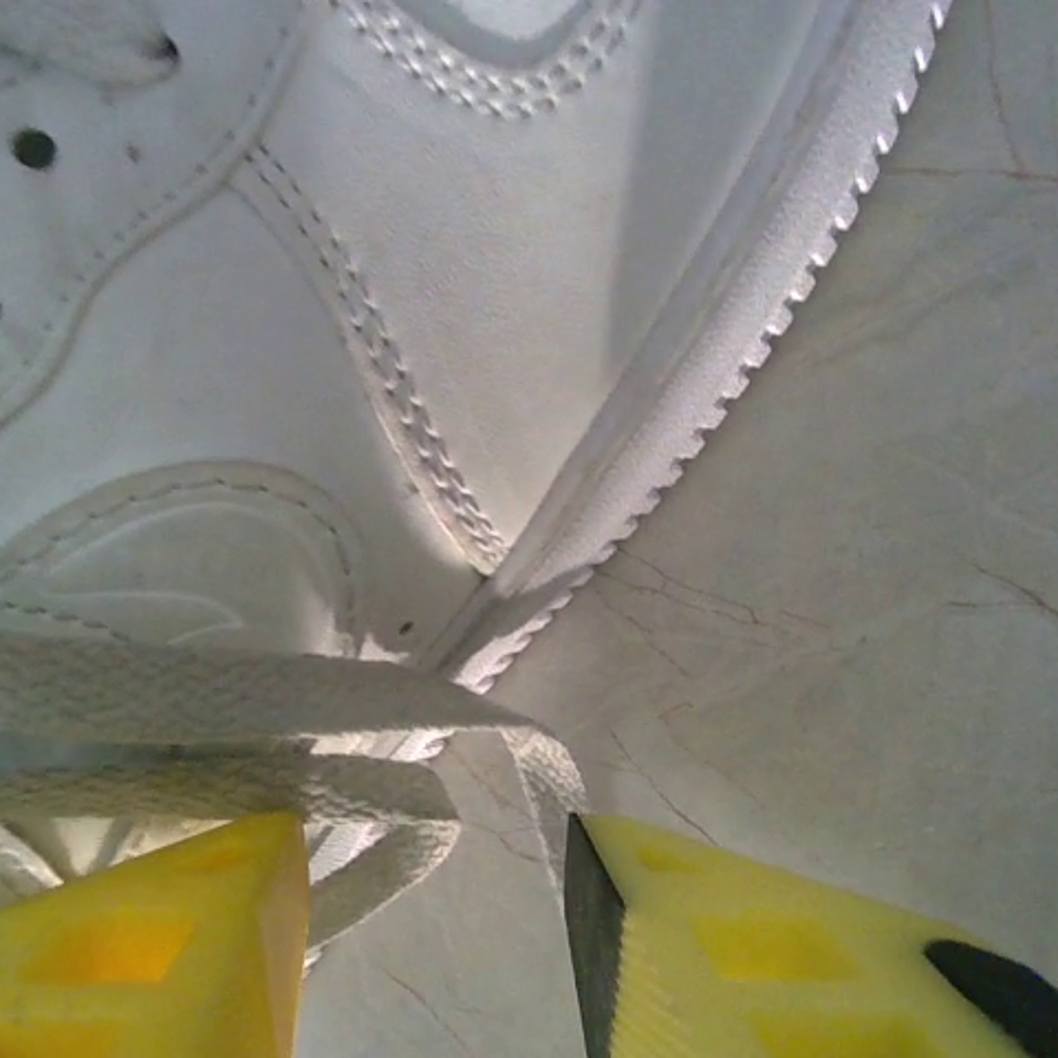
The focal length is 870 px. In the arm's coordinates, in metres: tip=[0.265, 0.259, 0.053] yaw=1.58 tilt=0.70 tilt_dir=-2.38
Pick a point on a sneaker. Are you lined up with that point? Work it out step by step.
Sneaker: pixel (261, 325)
Where the gripper would land if lowered vertically: (567, 779)
Gap right in the image: about -0.006 m
Gap up in the image: about 0.054 m
Image right, in the arm's axes = (cos(yaw), sin(yaw)) = (cos(1.58), sin(1.58)) = (-0.009, 1.000)
Image up, in the arm's axes = (-sin(yaw), cos(yaw)) = (-1.000, -0.009)
Move = gap right * image right + gap up * image up = -0.006 * (-0.009, 1.000) + 0.054 * (-1.000, -0.009) = (-0.054, -0.006) m
Target = tip + move = (0.265, 0.259) + (-0.054, -0.006) = (0.211, 0.253) m
Distance to move = sqrt((-0.054)^2 + (-0.006)^2) = 0.054 m
Lined up (within 0.02 m)? 0.054 >= 0.02, so no
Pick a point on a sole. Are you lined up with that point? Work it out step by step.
Sole: pixel (794, 203)
Where the gripper would land if lowered vertically: (567, 779)
Gap right in the image: about 0.035 m
Gap up in the image: about 0.071 m
Image right, in the arm's axes = (cos(yaw), sin(yaw)) = (cos(1.58), sin(1.58)) = (-0.009, 1.000)
Image up, in the arm's axes = (-sin(yaw), cos(yaw)) = (-1.000, -0.009)
Move = gap right * image right + gap up * image up = 0.035 * (-0.009, 1.000) + 0.071 * (-1.000, -0.009) = (-0.071, 0.034) m
Target = tip + move = (0.265, 0.259) + (-0.071, 0.034) = (0.194, 0.293) m
Distance to move = sqrt((-0.071)^2 + 0.034^2) = 0.079 m
Lined up (within 0.02 m)? 0.079 >= 0.02, so no
